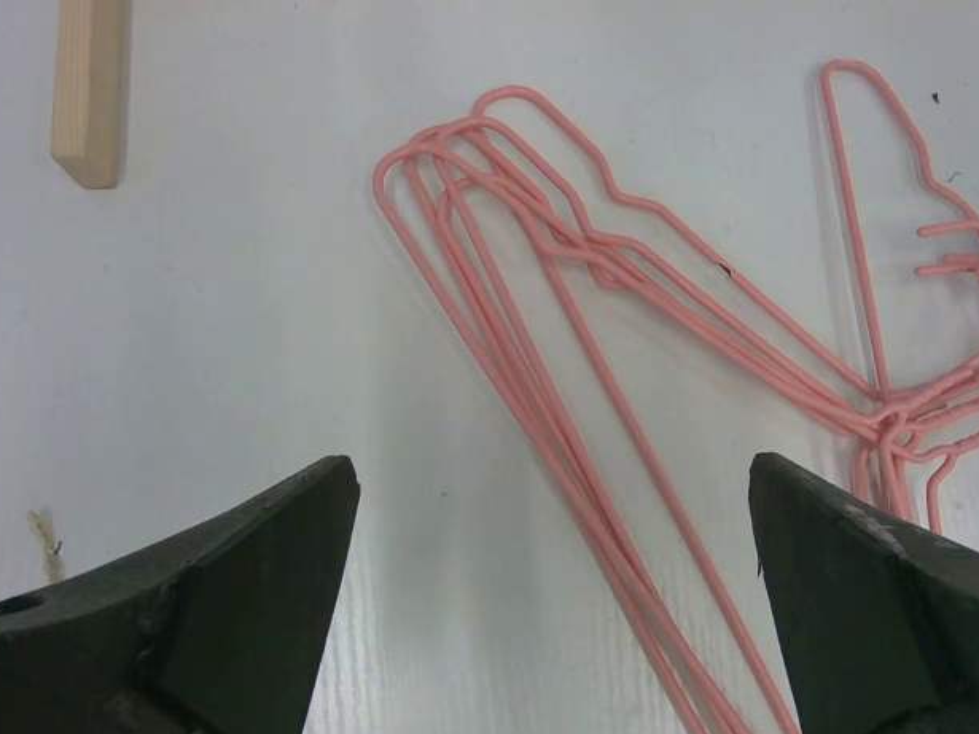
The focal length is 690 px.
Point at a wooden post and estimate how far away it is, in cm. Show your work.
Position in the image: (86, 32)
Edge pixels: (55, 91), (123, 95)
Size in the image = sqrt((123 - 55)^2 + (95 - 91)^2) = 68 px
Physical size ≈ 2.7 cm
Depth = focal length * physical size / size in the image = 690 * 2.7 / 68 = 27.4 cm
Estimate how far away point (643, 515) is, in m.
0.268
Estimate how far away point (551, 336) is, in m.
0.280
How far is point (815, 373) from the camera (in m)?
0.293
